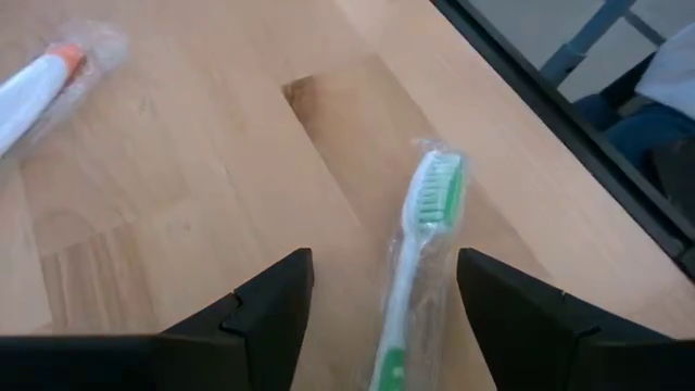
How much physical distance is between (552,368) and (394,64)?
11.6cm

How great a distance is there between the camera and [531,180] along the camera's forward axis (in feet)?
0.40

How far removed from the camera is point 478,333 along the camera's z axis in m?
0.09

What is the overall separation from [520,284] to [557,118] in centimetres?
8.7

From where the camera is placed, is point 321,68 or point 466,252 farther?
point 321,68

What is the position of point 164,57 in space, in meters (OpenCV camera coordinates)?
(-0.071, -0.054, 0.133)

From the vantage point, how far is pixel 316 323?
0.322 ft

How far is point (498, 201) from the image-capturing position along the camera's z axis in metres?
0.12

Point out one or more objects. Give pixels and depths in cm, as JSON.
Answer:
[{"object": "green-handled wrapped toothbrush", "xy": [418, 255], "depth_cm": 10.6}]

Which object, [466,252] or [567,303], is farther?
[466,252]

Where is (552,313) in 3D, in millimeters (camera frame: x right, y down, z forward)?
(38, 21, 65)

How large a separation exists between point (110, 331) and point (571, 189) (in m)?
0.15

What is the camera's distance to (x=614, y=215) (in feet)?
0.39

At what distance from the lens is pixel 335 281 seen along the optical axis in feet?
0.34

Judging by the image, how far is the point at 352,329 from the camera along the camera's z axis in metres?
0.10

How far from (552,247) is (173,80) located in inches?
5.67

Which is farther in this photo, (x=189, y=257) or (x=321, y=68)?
(x=321, y=68)

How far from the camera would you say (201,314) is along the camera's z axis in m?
0.07
